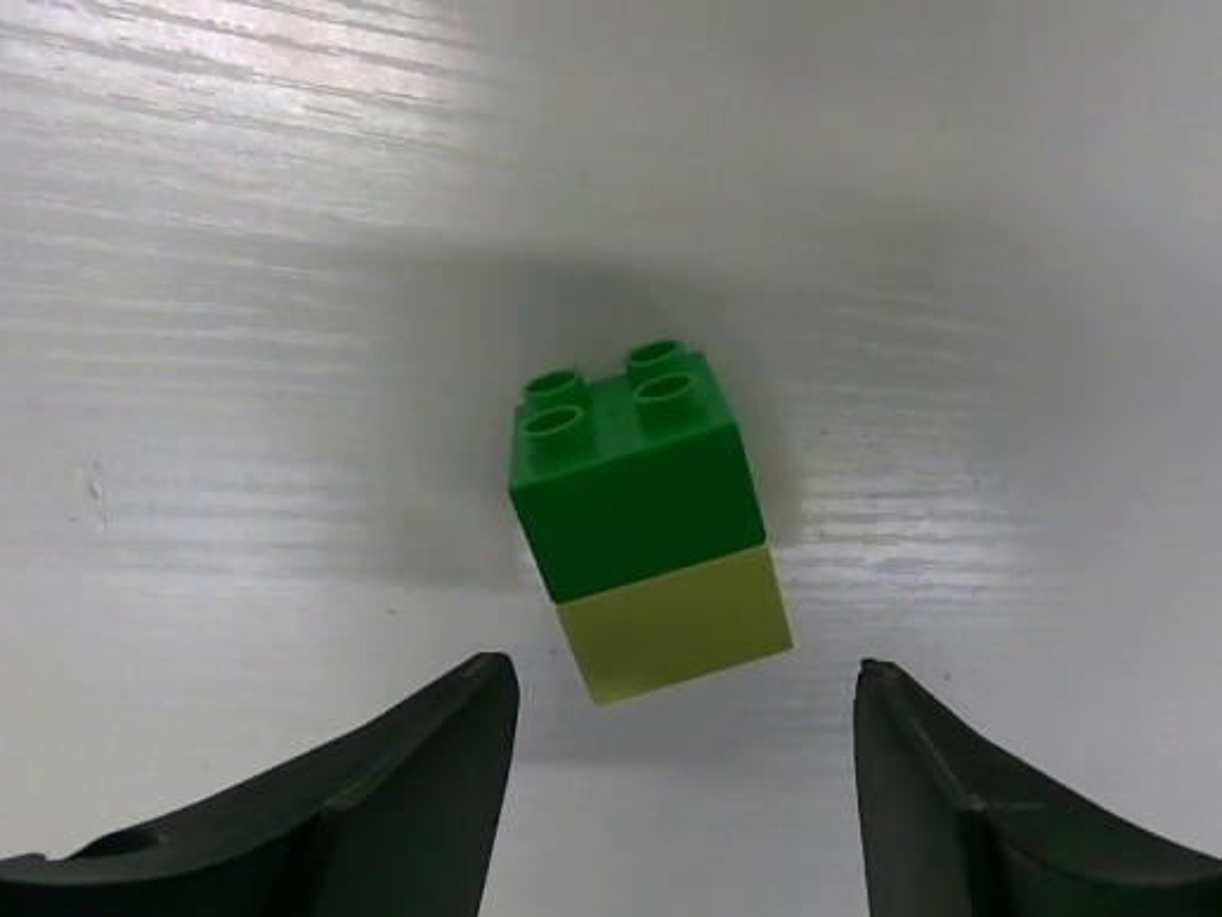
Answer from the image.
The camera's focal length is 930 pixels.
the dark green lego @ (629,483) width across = 3.1 cm
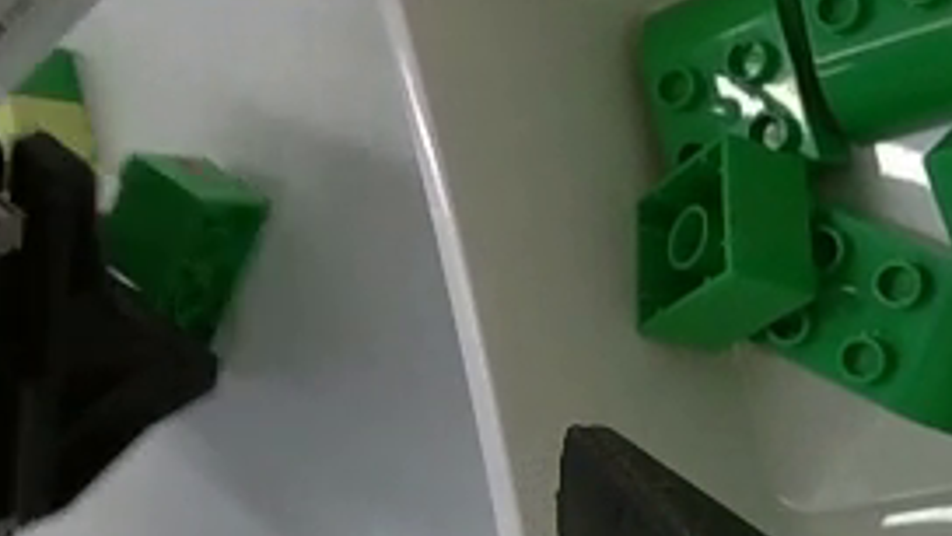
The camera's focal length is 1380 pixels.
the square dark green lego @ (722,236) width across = 3.7 cm
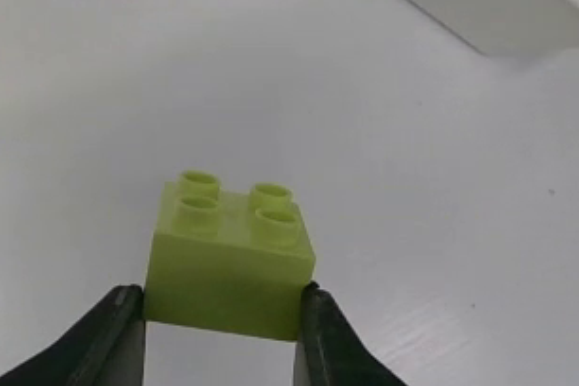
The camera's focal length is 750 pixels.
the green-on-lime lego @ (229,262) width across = 3.1 cm
